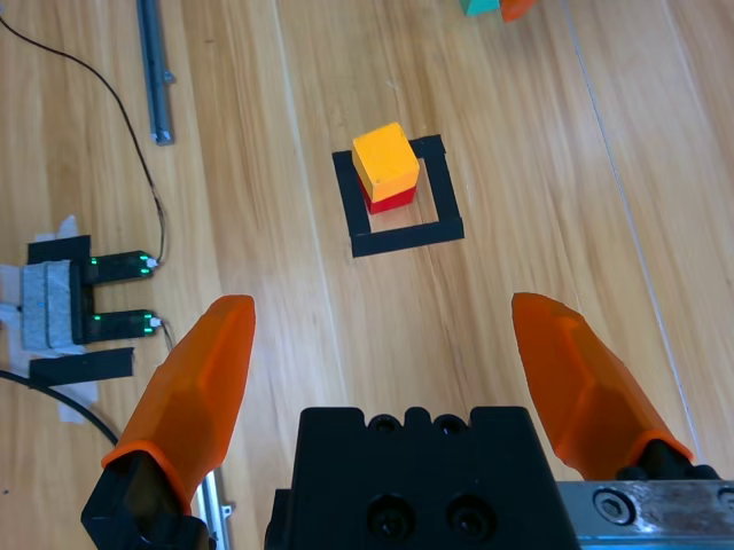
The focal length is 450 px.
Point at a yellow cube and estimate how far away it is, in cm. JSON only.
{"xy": [383, 157], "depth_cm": 33.2}
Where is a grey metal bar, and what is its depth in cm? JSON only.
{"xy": [158, 77], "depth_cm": 41.1}
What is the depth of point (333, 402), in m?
0.38
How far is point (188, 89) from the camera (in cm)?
42.5
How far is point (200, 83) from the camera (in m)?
0.43
